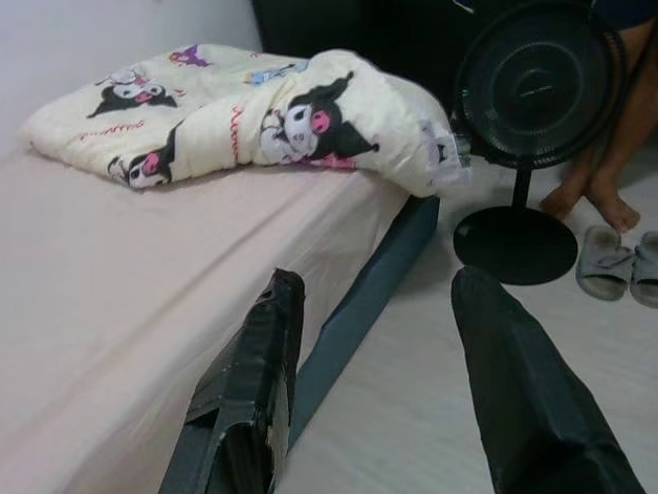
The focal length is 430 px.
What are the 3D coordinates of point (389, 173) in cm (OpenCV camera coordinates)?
(11.2, -13.7, 80.0)

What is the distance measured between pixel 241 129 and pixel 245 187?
0.10 meters

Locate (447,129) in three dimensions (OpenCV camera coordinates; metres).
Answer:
(0.232, -0.230, 0.834)

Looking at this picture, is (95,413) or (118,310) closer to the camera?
(95,413)

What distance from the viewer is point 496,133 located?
0.94 m

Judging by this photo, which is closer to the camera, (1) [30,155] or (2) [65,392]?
(2) [65,392]

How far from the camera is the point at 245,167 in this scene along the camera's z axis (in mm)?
846

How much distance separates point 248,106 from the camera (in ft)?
2.58

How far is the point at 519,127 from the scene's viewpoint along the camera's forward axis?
92.9 centimetres

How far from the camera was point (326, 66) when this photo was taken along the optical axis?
33.70 inches

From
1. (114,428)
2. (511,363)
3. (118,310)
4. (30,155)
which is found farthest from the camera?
(30,155)

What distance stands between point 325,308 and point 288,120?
0.35m

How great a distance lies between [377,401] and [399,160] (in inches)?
19.67

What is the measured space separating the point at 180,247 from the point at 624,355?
92.5cm

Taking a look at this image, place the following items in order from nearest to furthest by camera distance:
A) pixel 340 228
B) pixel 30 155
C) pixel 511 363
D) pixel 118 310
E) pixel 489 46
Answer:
1. pixel 511 363
2. pixel 118 310
3. pixel 340 228
4. pixel 489 46
5. pixel 30 155

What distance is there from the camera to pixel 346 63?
84.0cm

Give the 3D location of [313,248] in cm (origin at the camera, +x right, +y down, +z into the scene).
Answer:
(-2.5, 0.1, 71.4)

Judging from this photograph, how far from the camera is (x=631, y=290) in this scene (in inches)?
40.11

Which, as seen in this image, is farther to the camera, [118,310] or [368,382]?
[368,382]

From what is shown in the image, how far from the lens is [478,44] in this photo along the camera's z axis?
2.897ft

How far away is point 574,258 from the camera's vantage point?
1.11 meters

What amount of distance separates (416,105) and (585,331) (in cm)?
63.8

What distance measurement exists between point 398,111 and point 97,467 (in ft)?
2.23
